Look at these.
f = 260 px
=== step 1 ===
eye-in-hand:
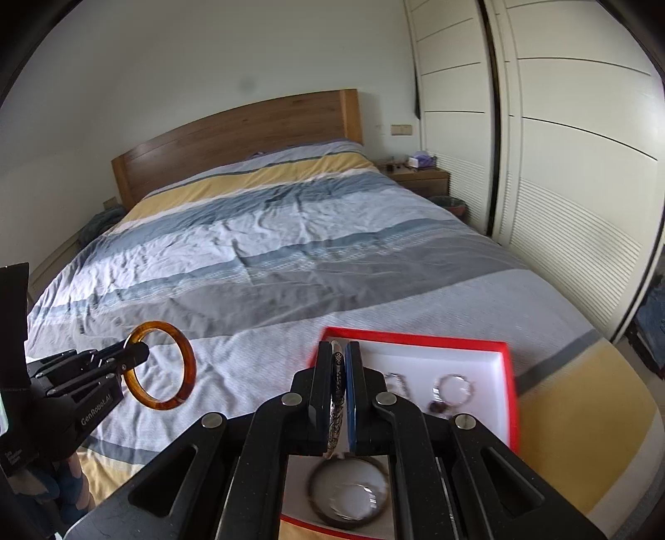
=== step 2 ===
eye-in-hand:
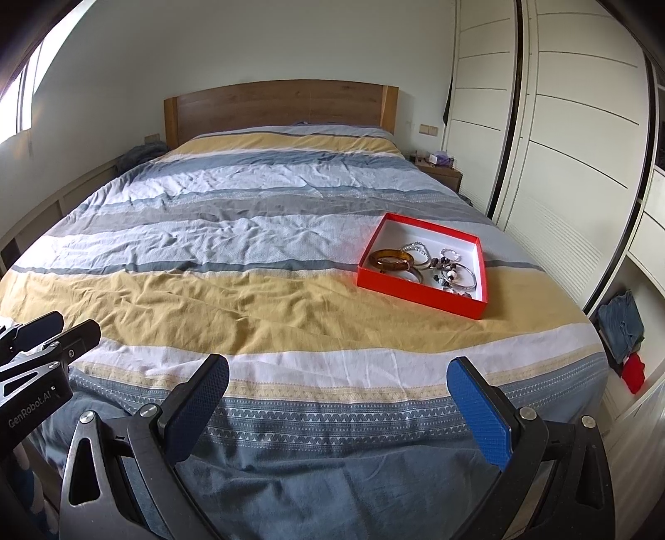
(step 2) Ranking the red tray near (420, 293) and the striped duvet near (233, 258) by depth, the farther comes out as the striped duvet.
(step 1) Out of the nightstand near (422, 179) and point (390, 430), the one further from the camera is the nightstand near (422, 179).
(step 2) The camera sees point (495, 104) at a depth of one hundred fourteen centimetres.
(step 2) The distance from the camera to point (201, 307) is thirty-two centimetres.
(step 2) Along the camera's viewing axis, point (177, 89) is one hundred thirty centimetres out.
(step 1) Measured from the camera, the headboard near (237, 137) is one hundred forty centimetres away.
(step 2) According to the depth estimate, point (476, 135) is one hundred forty-three centimetres from the camera.
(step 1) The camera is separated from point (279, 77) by one hundred twenty-seven centimetres.
